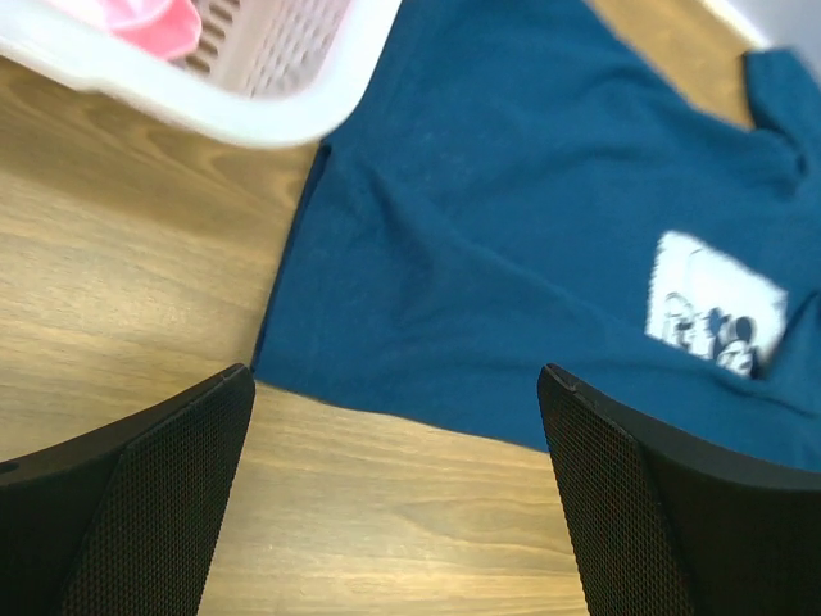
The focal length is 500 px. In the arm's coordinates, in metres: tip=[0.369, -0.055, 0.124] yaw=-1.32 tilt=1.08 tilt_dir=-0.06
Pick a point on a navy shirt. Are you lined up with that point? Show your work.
Navy shirt: pixel (522, 204)
Going straight down, the gripper lands at: (292, 376)
Error right in the picture ≈ 0.141 m
Error up in the picture ≈ 0.106 m
Picture right, in the arm's axes = (cos(yaw), sin(yaw)) = (cos(-1.32), sin(-1.32)) = (0.248, -0.969)
Picture up, in the arm's axes = (-sin(yaw), cos(yaw)) = (0.969, 0.248)
Move = error right × picture right + error up × picture up = 0.141 × (0.248, -0.969) + 0.106 × (0.969, 0.248) = (0.138, -0.110) m
Target = tip + move = (0.369, -0.055) + (0.138, -0.110) = (0.507, -0.165) m
Length of the move = √(0.138² + (-0.110)²) = 0.176 m
Lined up (within 0.02 m)? 0.176 ≥ 0.02, so no
